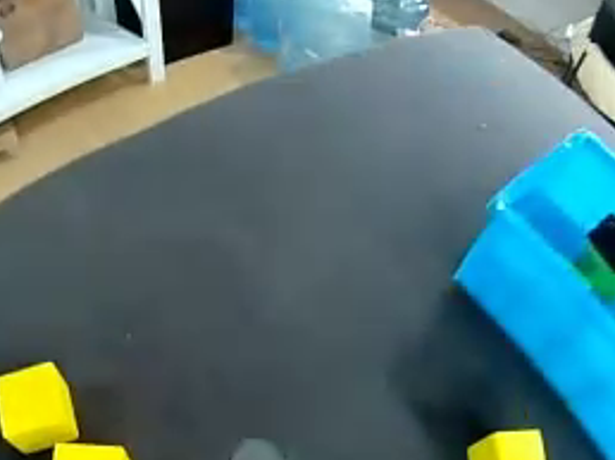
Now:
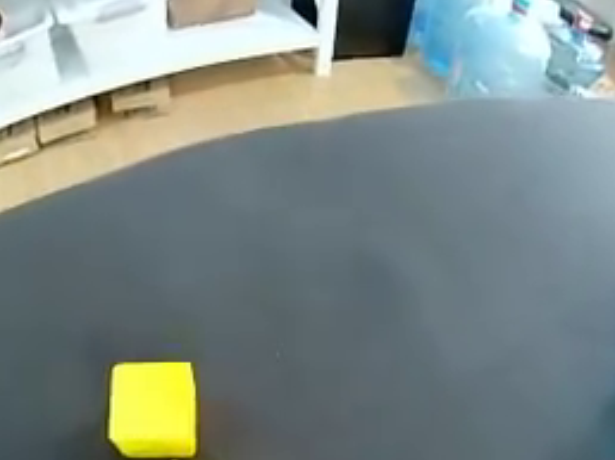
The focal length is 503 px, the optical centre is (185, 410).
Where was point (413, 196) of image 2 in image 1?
[222, 176]
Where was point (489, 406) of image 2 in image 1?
[323, 330]
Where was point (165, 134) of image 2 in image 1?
[18, 174]
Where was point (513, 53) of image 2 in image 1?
[336, 14]
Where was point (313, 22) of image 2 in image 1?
[139, 33]
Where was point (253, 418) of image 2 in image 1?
[118, 393]
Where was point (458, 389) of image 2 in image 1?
[291, 324]
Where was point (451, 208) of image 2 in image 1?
[259, 176]
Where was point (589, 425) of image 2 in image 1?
[427, 322]
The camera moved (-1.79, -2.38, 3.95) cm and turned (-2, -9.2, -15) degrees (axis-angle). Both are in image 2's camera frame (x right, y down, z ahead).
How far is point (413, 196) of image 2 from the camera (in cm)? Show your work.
Same point in image 1: (222, 176)
Lens distortion: too large to triangulate
Depth ≈ 24.3 cm
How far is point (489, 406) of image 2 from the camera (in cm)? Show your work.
Same point in image 1: (323, 330)
Lens distortion: too large to triangulate
Depth ≈ 20.3 cm
